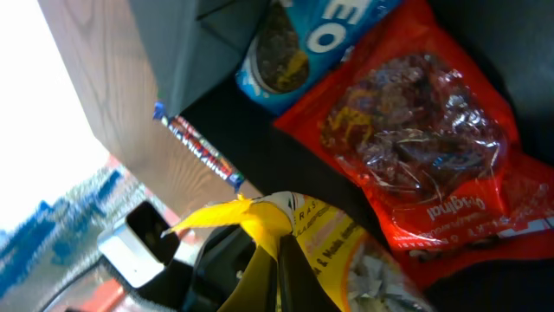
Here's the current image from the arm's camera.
Tell me by how much the point at 74,296 is farther from the camera than the point at 520,224. Reply in plain English.
Around 29.1 inches deeper.
is the camera less than 4 inches away from the point at 383,204
No
Which has the lower depth value, the point at 428,39 or the point at 381,141? Reply in plain English.
The point at 428,39 is closer to the camera.
From the camera, how far is the point at 280,45? Reply in plain English.
It's about 5.4 inches away.
Distance of the point at 318,47 from the lens? Reply in plain English.
That's 5.1 inches.
